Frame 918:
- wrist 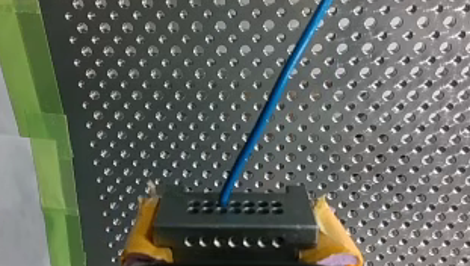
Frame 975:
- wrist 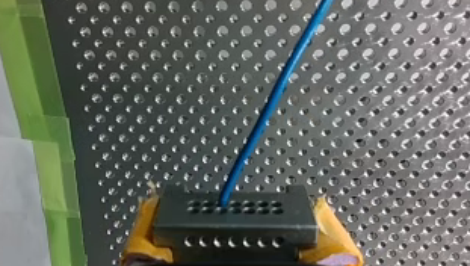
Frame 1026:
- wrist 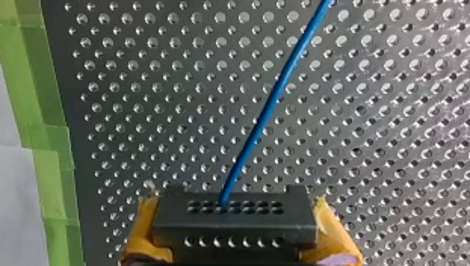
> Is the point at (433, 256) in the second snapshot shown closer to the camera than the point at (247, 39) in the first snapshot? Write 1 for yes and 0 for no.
0
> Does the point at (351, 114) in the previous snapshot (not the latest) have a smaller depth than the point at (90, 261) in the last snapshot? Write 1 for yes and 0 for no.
1
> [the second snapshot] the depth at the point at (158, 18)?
0.386 m.
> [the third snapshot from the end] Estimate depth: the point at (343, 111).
0.400 m.
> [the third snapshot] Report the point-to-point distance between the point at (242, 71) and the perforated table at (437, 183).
0.206 m.
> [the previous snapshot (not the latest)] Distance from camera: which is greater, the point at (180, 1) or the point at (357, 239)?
The point at (357, 239).
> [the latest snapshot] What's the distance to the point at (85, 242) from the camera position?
0.490 m.
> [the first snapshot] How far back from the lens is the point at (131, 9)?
0.384 m.
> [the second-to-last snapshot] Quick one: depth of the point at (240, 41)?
0.386 m.
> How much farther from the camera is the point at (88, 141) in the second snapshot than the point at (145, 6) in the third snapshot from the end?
0.059 m.
